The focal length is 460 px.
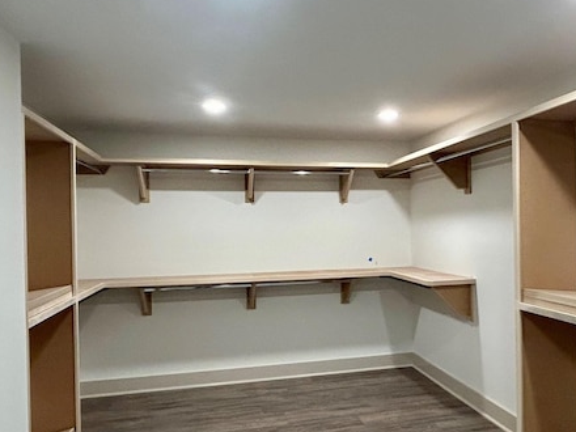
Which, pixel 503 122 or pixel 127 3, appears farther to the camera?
pixel 503 122

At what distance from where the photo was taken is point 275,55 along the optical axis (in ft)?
7.51

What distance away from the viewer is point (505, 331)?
9.95ft

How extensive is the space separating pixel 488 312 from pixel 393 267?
52.3 inches

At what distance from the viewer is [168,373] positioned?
13.9ft

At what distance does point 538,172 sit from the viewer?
2299 millimetres

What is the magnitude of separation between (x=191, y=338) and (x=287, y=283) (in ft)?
3.25

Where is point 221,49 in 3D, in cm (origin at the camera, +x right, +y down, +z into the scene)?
(-30, -77, 223)

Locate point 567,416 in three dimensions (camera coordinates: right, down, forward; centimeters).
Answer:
(150, 108, 231)

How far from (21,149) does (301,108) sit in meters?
1.72

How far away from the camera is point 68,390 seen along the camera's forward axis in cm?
298

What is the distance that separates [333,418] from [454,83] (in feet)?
8.14

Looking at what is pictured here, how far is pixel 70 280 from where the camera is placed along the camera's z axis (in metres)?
2.95

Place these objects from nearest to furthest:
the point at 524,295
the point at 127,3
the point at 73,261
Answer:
the point at 127,3 → the point at 524,295 → the point at 73,261

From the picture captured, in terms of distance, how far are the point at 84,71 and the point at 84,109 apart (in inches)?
35.2

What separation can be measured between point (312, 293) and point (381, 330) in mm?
808

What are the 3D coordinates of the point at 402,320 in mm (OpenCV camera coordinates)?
(1161, 1052, 4557)

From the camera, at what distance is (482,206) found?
10.8 feet

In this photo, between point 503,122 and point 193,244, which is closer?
point 503,122

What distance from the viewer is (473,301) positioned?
11.2 ft

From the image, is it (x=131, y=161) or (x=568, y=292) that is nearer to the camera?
(x=568, y=292)

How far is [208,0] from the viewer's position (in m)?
1.76

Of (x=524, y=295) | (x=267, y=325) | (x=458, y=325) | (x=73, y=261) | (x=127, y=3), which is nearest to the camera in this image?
(x=127, y=3)
